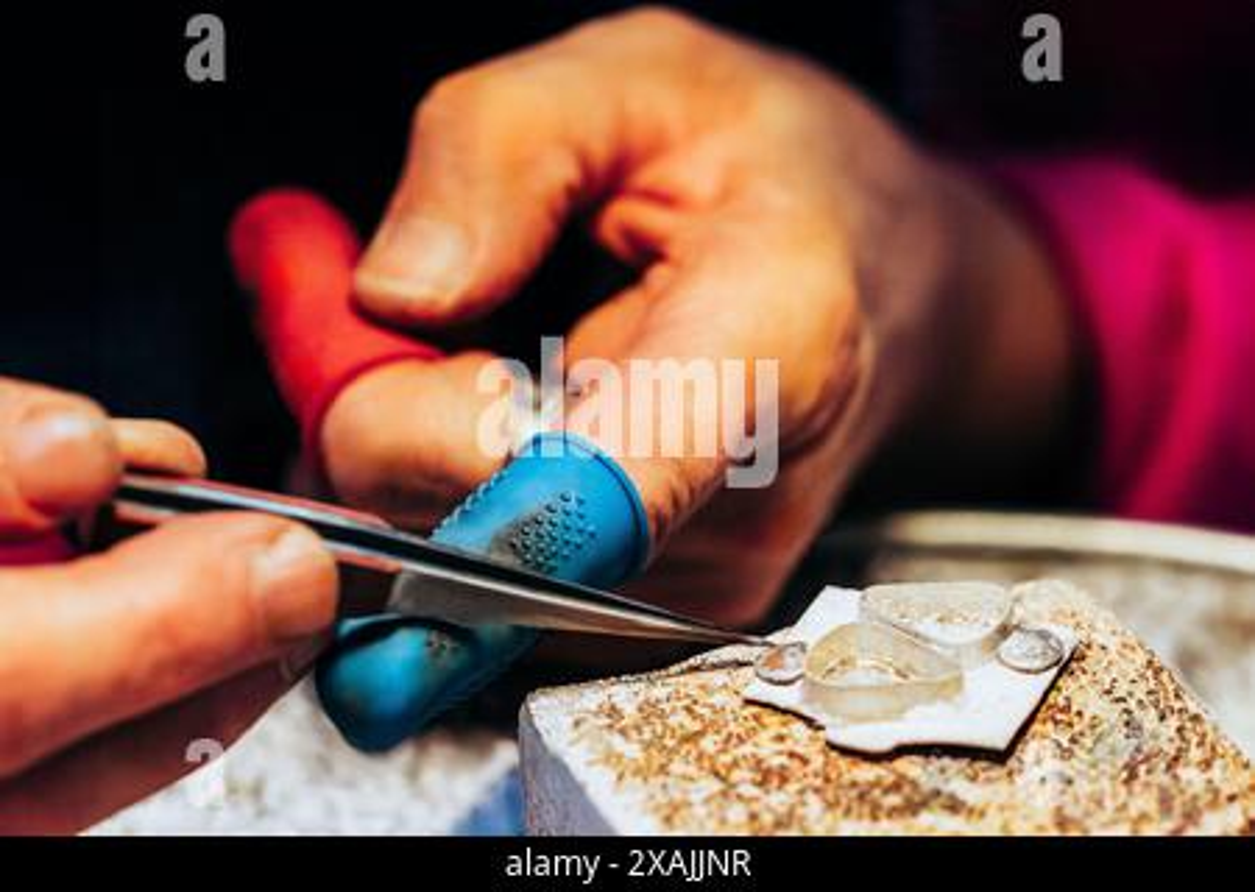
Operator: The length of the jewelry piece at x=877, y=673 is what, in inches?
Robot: around 0.8 in
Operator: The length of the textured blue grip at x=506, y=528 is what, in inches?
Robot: around 1.9 in
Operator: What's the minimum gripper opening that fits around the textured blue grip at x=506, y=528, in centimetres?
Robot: around 1.9 cm
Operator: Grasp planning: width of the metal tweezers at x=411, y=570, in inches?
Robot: around 0.3 in
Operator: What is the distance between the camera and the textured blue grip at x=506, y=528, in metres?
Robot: around 0.279 m
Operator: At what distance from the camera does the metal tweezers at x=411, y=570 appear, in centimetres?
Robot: around 26.0 cm
